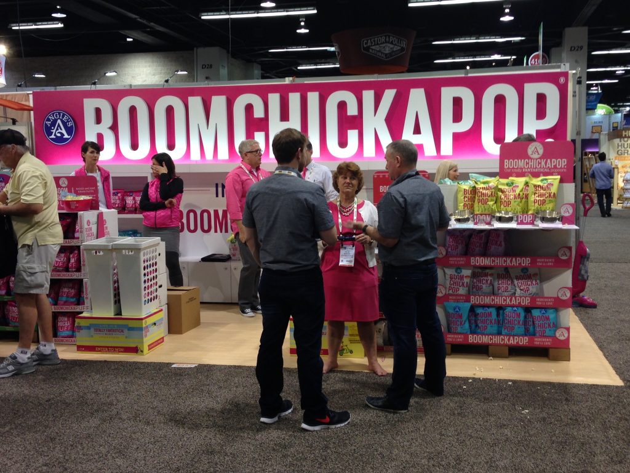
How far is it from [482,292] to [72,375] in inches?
118

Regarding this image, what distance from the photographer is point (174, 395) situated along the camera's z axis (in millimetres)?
3652

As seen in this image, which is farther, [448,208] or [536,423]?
[448,208]

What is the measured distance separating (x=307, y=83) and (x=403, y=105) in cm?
106

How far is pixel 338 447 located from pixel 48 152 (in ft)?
18.3

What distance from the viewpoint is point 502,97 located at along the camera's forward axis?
5988 mm

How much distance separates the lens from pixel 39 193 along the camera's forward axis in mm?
4035

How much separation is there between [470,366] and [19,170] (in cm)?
344

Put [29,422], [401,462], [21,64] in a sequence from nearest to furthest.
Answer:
1. [401,462]
2. [29,422]
3. [21,64]

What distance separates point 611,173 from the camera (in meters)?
15.9

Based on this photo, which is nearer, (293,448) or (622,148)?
(293,448)

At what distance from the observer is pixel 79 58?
18000 mm

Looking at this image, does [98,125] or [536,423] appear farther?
[98,125]

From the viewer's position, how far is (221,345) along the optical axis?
4805 millimetres

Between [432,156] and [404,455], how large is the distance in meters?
3.91

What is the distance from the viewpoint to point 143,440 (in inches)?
119

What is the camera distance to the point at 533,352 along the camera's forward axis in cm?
446

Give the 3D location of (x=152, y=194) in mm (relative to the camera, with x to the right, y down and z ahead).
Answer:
(-1537, -400, 5535)

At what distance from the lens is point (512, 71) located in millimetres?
6020

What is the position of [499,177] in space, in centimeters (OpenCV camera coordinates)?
(139, -44, 441)

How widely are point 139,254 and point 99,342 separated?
76 cm

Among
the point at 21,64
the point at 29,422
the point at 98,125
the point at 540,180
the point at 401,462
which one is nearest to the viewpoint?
the point at 401,462

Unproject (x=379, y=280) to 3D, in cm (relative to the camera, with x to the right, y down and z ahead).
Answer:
(50, 34, 448)
